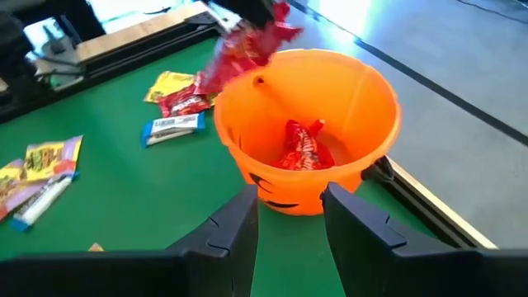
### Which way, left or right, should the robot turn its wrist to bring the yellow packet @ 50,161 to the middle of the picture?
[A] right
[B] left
B

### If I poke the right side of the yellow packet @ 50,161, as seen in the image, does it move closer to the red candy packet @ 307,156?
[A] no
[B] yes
A

